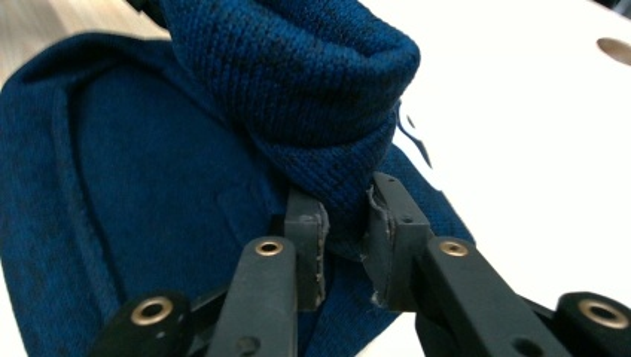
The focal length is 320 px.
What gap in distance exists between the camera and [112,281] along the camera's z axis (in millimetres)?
138

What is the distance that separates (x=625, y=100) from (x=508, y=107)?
0.397ft

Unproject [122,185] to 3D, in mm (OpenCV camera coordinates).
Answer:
(-100, 4, 168)

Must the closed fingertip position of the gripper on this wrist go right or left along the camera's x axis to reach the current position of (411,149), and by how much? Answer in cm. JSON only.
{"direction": "right", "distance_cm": 4.9}

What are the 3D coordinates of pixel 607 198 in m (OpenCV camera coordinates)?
(0.188, 0.013, 0.206)

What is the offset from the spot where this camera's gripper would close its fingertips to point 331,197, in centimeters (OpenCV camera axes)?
(-0.4, -0.1, -2.1)

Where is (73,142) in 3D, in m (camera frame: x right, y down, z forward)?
(-0.134, -0.020, 0.178)

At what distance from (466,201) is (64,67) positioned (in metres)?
0.259

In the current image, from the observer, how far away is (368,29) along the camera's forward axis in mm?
80

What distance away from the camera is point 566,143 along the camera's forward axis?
231 mm

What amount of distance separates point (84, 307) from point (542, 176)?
261 mm

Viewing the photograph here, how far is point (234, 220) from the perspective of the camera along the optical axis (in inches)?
6.52

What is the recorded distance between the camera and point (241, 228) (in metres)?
0.164

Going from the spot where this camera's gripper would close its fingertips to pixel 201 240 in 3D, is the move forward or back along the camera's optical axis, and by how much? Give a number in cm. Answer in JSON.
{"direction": "forward", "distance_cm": 4.5}

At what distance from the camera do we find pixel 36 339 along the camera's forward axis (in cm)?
12.3

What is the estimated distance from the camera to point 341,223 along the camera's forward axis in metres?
0.097

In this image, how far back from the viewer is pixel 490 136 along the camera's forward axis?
225mm

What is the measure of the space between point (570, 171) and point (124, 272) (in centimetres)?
27.0

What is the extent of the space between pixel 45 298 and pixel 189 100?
0.129 m

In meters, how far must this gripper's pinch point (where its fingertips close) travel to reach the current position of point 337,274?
0.032

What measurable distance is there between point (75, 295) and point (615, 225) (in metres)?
0.289

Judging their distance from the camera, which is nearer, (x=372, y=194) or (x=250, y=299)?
(x=250, y=299)

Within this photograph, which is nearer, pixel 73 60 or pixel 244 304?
pixel 244 304

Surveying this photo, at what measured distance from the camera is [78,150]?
0.176 meters

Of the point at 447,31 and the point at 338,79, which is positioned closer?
the point at 338,79

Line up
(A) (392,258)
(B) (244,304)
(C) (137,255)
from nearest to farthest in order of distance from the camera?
(B) (244,304) → (A) (392,258) → (C) (137,255)

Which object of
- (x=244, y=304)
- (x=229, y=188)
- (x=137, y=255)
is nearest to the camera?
(x=244, y=304)
